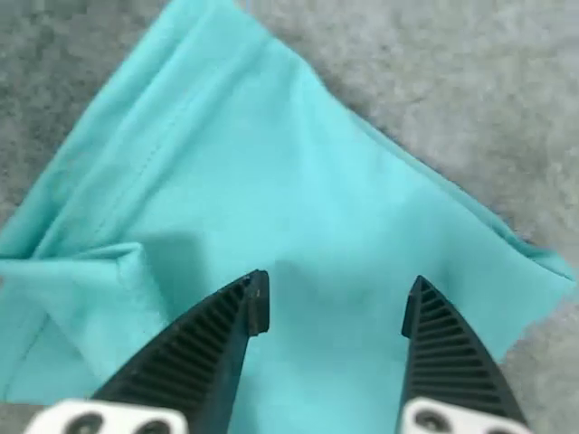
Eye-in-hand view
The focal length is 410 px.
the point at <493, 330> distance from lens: 6.4in
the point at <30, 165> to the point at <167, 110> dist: 2.4in
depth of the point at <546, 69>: 6.5in
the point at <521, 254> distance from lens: 6.2in
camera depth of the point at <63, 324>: 5.3in
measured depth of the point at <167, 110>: 5.2in
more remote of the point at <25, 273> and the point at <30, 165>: the point at <30, 165>
